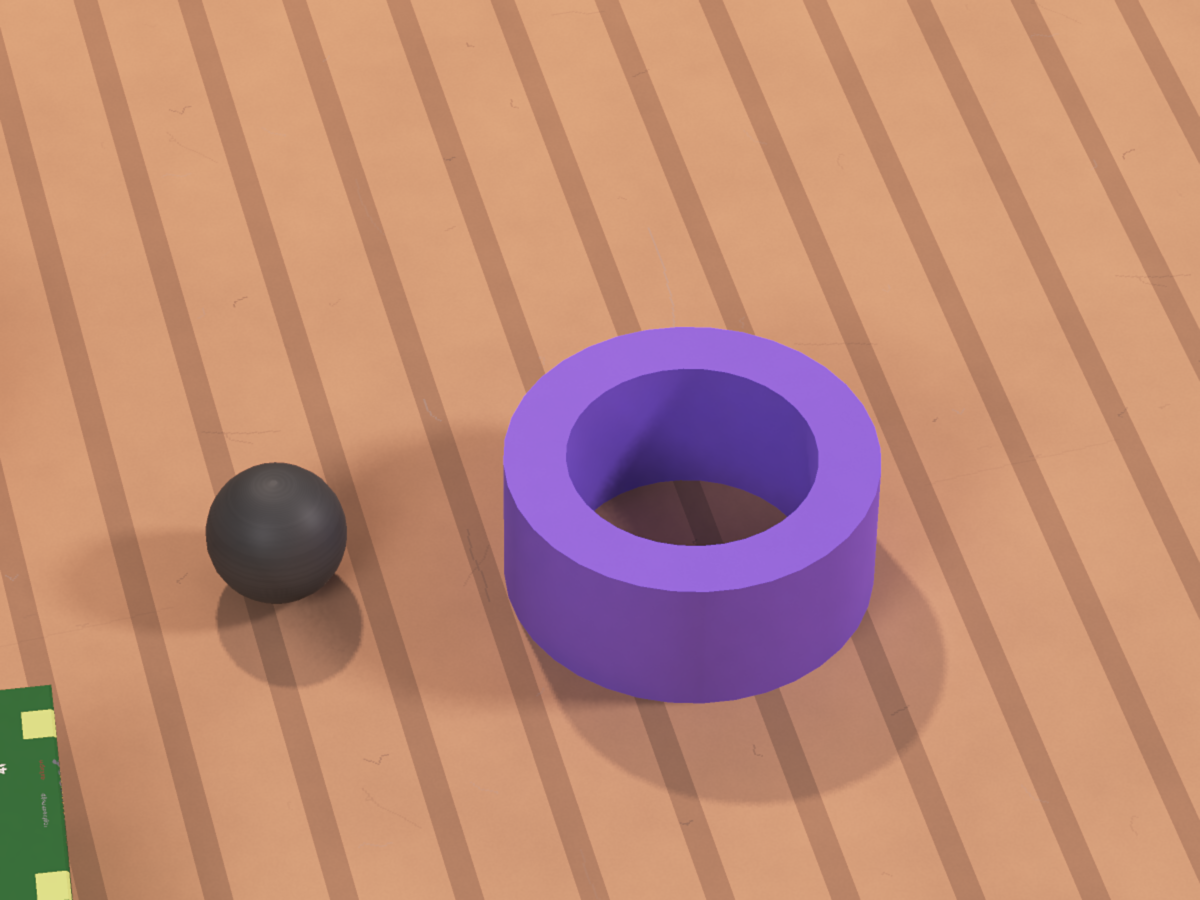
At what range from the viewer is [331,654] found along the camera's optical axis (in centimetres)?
149.4

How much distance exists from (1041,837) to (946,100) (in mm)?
330

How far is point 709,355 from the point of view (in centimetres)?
151.9

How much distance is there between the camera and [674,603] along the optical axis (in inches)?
57.14

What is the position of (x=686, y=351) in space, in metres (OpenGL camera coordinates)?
(0.027, 0.030, -1.521)

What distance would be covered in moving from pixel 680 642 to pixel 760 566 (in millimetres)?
33

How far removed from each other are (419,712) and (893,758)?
14.2 cm

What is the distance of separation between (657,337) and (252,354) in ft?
0.471

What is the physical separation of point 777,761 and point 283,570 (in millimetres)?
158

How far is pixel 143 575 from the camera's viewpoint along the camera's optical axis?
4.978 feet

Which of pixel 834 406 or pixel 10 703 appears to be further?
pixel 834 406

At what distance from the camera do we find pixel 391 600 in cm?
151.1

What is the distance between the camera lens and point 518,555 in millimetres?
1485

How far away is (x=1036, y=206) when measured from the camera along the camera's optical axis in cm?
164.2

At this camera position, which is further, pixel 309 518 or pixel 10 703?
pixel 309 518

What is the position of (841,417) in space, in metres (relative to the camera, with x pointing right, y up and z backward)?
(0.073, 0.010, -1.500)

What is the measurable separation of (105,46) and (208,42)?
0.035m

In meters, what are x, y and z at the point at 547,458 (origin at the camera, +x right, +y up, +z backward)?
(-0.016, -0.003, -1.487)

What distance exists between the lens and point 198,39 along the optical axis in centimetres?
170.0

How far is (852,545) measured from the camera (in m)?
1.470
